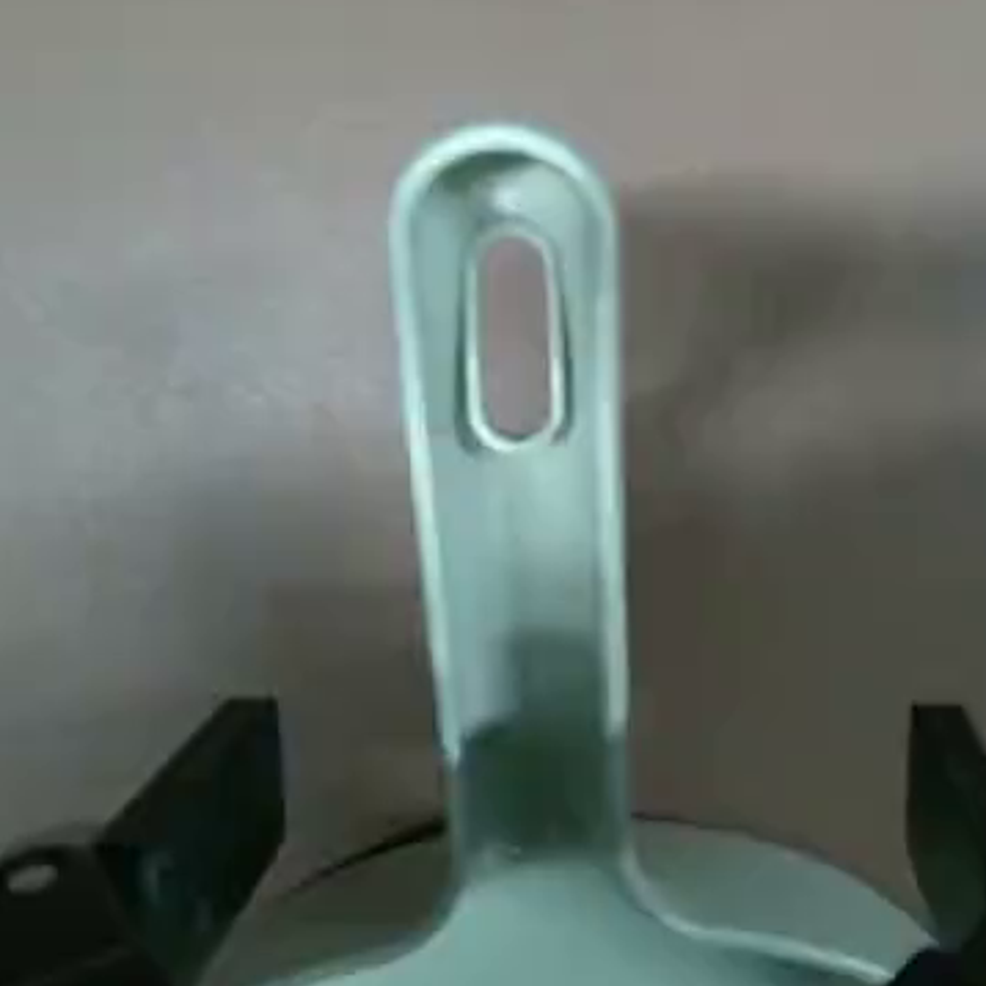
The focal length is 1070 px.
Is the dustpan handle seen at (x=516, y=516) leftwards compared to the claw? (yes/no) Yes.
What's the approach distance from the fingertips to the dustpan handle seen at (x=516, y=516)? Around 1.7 centimetres forward.
